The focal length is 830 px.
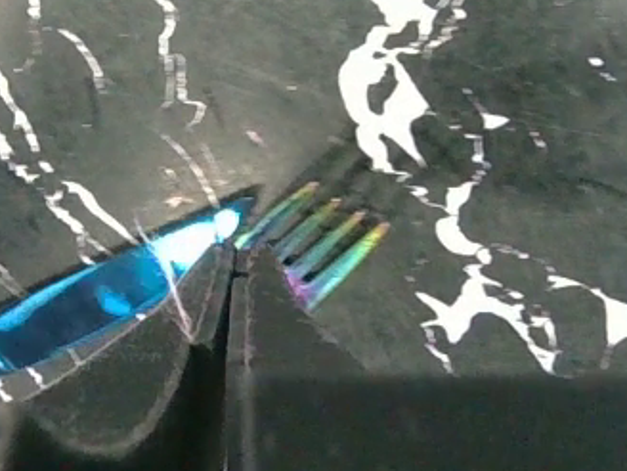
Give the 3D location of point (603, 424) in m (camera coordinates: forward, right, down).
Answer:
(0.034, 0.011, 0.007)

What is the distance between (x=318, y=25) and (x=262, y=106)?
0.075ft

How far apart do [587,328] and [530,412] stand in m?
0.15

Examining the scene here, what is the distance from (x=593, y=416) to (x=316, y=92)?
14.3 centimetres

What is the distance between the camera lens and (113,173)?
20.1cm

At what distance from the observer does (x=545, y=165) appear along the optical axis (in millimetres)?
165

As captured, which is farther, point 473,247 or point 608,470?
point 473,247

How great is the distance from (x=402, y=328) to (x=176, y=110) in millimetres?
73

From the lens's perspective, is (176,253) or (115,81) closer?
(115,81)

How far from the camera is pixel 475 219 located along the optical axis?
17.6cm

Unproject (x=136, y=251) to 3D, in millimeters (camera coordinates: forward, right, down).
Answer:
(212, -46, 4)

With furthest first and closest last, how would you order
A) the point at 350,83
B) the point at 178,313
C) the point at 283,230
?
the point at 283,230
the point at 350,83
the point at 178,313

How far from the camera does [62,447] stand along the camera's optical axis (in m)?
0.04

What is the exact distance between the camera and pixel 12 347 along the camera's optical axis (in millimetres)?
245

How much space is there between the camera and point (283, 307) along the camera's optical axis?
0.11 metres

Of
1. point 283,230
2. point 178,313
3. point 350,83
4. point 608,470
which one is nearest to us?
point 608,470

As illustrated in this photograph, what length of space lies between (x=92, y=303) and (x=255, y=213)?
62 mm

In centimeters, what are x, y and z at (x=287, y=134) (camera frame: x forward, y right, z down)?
(18.0, -0.6, -2.2)

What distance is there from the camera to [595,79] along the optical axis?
15.3cm

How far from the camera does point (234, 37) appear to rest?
17.2 cm

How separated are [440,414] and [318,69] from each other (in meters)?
0.14

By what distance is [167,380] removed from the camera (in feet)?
0.28

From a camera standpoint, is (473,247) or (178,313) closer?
(178,313)
